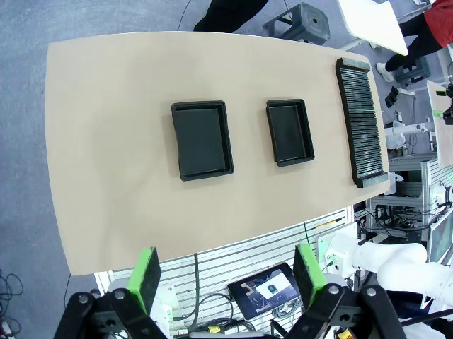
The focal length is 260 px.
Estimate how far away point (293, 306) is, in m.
0.904
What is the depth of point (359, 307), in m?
0.095
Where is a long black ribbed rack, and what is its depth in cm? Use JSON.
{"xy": [369, 173], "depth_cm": 86.5}
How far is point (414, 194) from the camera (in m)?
1.849
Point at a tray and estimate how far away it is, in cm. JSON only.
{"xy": [200, 123], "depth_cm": 64.1}
